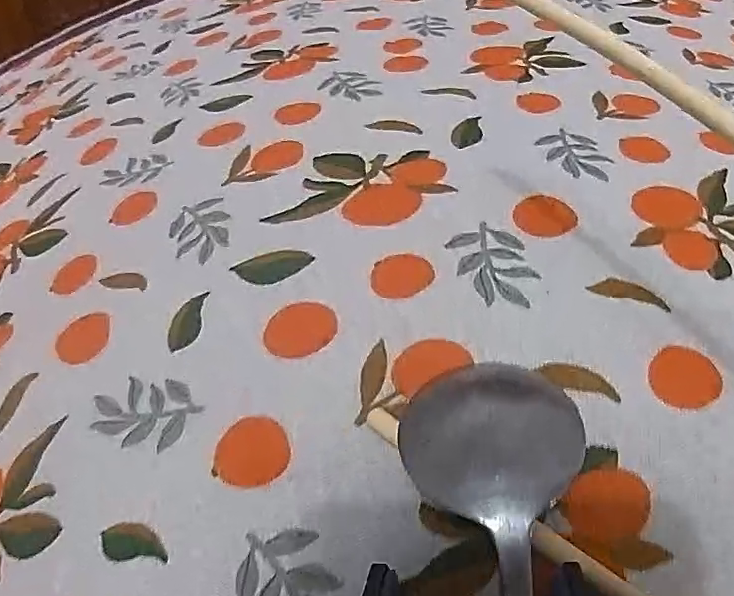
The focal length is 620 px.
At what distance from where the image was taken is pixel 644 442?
0.14 m

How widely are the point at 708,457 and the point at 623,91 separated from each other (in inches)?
7.42

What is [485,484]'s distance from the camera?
5.02 inches

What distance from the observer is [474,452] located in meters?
0.13

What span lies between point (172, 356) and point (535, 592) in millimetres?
123

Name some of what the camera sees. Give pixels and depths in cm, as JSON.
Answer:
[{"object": "metal spoon", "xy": [494, 438], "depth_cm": 13.5}, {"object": "table", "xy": [687, 541], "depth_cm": 11.6}]

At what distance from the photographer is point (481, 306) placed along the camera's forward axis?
173 millimetres

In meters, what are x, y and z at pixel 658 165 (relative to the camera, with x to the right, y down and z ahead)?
(0.108, -0.055, 0.213)

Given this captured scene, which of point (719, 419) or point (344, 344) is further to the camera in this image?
point (344, 344)

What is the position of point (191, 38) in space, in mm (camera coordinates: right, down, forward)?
(-123, -180, 382)

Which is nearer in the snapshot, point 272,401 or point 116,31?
point 272,401

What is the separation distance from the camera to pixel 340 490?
0.462 feet

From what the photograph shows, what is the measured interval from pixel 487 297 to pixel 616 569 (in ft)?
0.28

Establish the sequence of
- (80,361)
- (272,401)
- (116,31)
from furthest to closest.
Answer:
1. (116,31)
2. (80,361)
3. (272,401)

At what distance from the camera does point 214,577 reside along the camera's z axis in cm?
13.0

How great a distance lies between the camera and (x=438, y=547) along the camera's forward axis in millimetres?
127

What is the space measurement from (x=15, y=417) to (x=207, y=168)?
4.94 inches

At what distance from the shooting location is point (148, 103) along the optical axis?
316 mm
